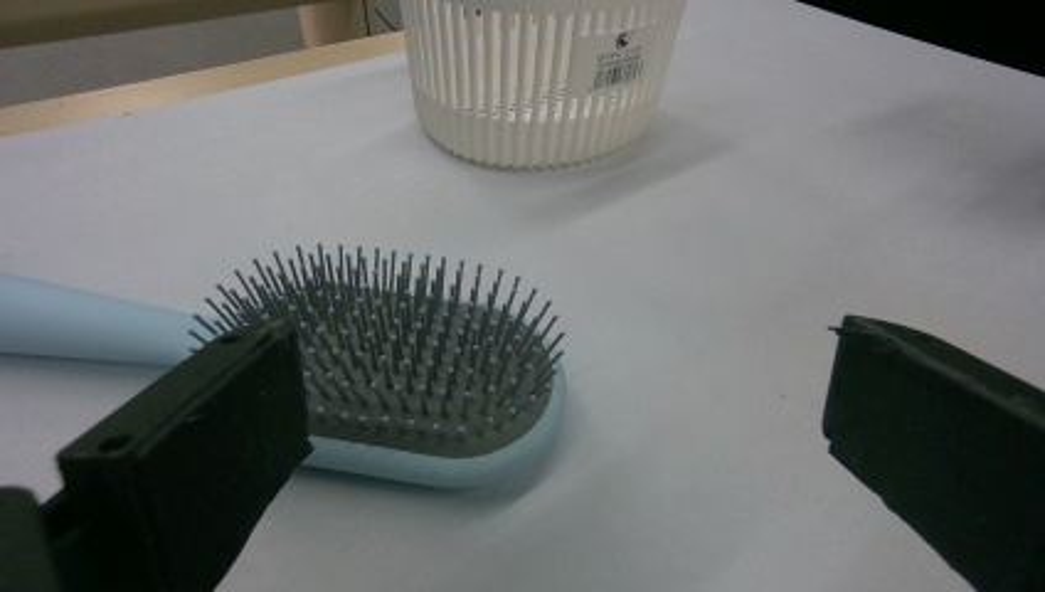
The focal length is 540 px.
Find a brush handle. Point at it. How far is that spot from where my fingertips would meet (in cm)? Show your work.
Where the fingertips would meet: at (568, 332), depth ≈ 11.4 cm
Brush handle: at (62, 321), depth ≈ 19.1 cm
Forward = object depth - fingertip depth = 19.1 - 11.4 = 7.7 cm
Right of the fingertips ≈ -17.5 cm
Down from the fingertips ≈ 0.2 cm
Distance = sqrt(forward^2 + right^2 + down^2) = sqrt(7.7^2 + (-17.5)^2 + 0.2^2) = 19.1 cm
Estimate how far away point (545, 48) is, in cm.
24.3
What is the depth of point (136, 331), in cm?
19.2
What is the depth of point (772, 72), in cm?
42.0
